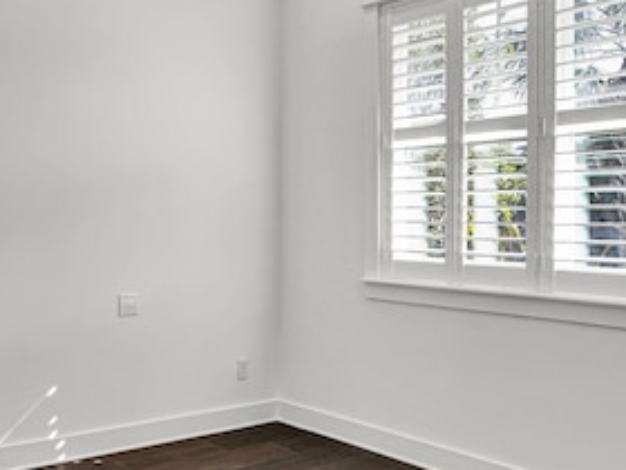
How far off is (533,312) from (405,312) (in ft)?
2.32

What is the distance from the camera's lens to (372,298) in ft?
14.1

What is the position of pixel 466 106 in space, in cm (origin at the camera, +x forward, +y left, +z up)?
(388, -68, 59)

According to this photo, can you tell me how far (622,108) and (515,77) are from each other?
52 cm

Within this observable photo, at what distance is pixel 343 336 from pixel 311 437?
583 mm

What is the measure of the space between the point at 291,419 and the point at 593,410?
1.82 meters

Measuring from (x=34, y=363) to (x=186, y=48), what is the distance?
185 cm

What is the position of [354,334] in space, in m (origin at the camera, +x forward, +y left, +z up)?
(4.40, -0.20, -0.53)

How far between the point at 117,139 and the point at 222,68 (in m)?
0.81

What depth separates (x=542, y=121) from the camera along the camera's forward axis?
357 cm

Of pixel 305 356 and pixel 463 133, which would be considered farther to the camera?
pixel 305 356

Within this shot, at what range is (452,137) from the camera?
154 inches

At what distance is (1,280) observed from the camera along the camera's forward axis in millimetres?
3606

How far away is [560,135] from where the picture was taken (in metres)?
3.51

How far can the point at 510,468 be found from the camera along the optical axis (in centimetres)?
371

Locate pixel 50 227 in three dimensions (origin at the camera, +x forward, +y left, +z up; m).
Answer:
(3.78, 1.26, 0.04)

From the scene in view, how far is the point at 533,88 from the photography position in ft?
11.8

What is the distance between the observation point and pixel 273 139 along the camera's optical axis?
4795 millimetres

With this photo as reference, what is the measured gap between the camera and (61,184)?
12.5 feet

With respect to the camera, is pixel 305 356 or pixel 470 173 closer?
pixel 470 173

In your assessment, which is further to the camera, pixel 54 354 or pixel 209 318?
pixel 209 318
